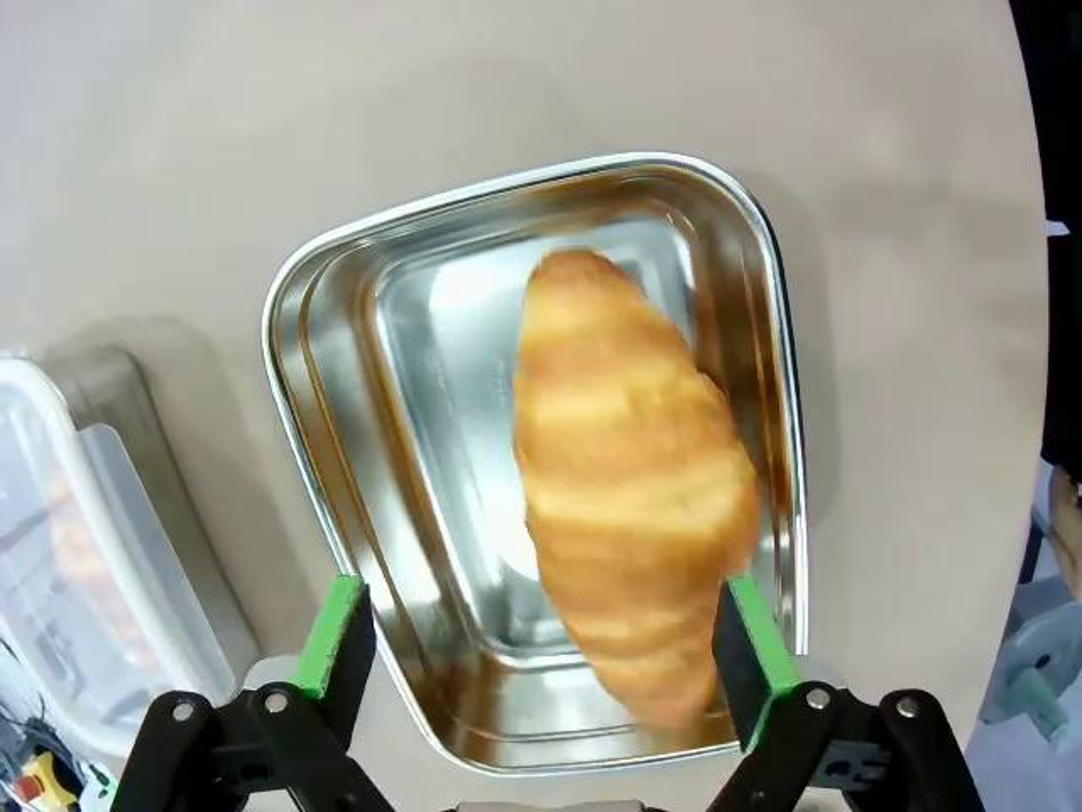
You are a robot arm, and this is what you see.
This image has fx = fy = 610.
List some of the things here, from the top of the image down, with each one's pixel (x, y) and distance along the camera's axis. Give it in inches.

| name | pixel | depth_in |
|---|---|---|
| silver metal tray | [391, 337] | 7.5 |
| silver metal tray | [97, 384] | 7.3 |
| croissant | [638, 476] | 5.9 |
| clear plastic container | [53, 557] | 9.3 |

